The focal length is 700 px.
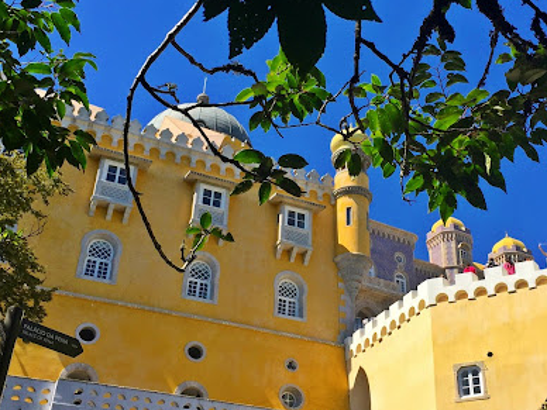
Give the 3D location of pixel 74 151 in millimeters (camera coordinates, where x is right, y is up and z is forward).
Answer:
(-1205, 326, 4364)

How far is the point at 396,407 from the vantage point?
21041 mm

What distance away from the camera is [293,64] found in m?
1.56

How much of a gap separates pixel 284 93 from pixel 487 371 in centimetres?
1651

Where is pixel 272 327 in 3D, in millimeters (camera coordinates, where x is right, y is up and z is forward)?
(-4, -4166, 23918)

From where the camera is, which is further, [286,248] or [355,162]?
[286,248]

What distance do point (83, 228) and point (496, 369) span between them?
1324 centimetres

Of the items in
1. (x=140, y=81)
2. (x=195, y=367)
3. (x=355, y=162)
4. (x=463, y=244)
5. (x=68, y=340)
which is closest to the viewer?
(x=140, y=81)

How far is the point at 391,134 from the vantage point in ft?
14.1

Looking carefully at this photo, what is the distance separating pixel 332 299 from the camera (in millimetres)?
25605

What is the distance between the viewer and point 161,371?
21663 mm

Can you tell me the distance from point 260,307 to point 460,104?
20294 millimetres

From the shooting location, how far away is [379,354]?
901 inches

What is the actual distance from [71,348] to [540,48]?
474cm

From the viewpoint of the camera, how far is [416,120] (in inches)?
165

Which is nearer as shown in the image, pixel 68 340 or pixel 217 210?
pixel 68 340

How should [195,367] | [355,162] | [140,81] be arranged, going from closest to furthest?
[140,81] < [355,162] < [195,367]

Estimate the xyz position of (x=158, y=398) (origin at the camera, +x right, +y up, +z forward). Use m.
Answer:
(-3.11, -5.28, 19.54)

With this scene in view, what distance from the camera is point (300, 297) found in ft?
82.5

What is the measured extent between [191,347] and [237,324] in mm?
1762

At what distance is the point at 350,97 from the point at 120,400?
17.2 metres

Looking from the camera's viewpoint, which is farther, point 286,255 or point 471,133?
point 286,255

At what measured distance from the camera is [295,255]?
25.5m
